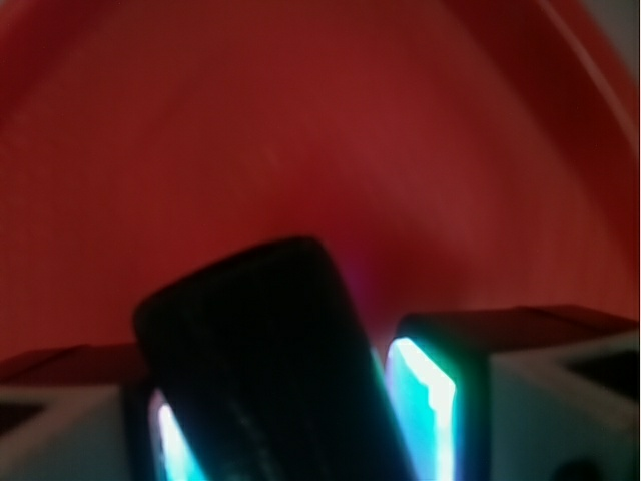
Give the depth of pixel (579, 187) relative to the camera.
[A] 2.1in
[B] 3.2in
B

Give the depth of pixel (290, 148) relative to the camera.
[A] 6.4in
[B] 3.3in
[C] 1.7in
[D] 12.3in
B

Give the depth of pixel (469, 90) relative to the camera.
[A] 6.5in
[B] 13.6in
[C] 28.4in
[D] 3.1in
D

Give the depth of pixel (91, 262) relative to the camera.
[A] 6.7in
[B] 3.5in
B

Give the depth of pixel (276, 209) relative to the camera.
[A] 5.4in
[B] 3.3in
B

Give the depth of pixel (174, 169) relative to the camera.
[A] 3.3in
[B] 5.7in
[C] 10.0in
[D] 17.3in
A

